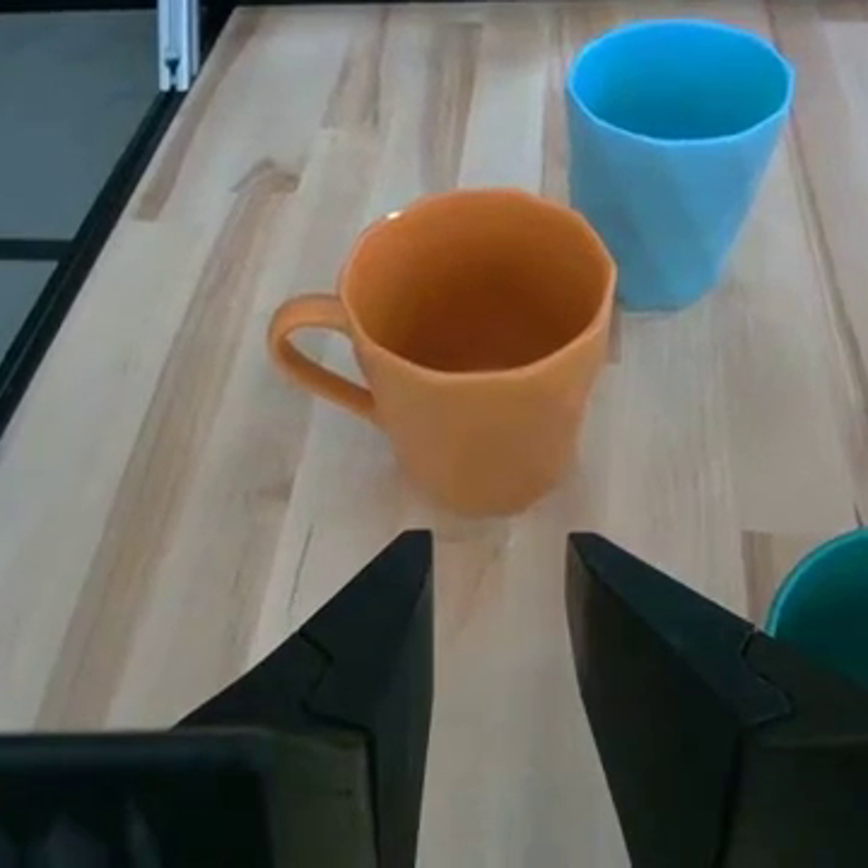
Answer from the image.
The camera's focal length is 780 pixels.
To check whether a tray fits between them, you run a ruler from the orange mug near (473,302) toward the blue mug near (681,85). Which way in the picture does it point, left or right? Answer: right
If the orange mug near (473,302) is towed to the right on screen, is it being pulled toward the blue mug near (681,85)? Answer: yes
